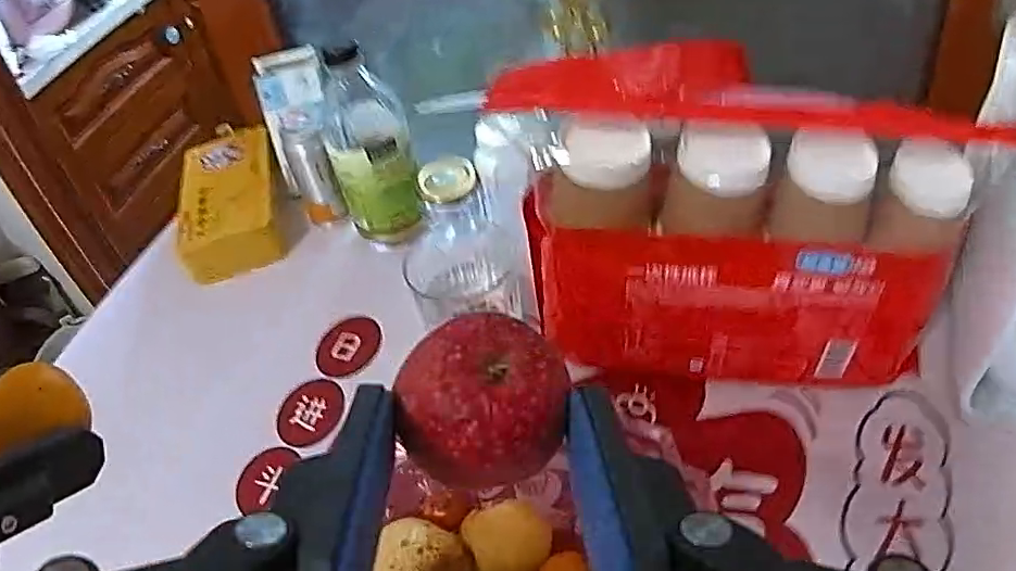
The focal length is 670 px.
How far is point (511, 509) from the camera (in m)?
0.358
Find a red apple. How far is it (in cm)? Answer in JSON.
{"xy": [480, 398], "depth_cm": 11.1}
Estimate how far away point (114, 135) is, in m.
1.328
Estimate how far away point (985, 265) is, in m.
0.347
